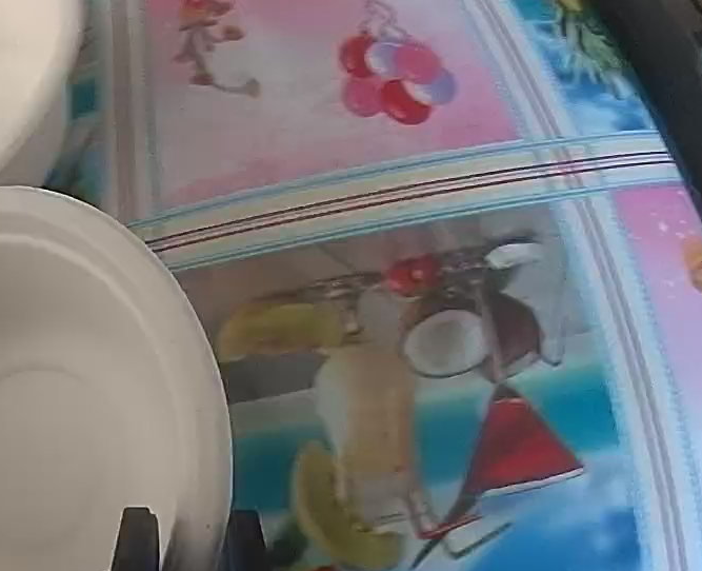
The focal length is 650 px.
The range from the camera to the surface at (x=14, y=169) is 16.4 cm.
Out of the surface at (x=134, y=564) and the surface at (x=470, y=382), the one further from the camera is the surface at (x=470, y=382).
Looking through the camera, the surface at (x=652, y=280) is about 18.2 cm away.
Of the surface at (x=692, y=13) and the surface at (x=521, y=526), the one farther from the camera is the surface at (x=692, y=13).
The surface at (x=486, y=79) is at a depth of 21.6 cm.
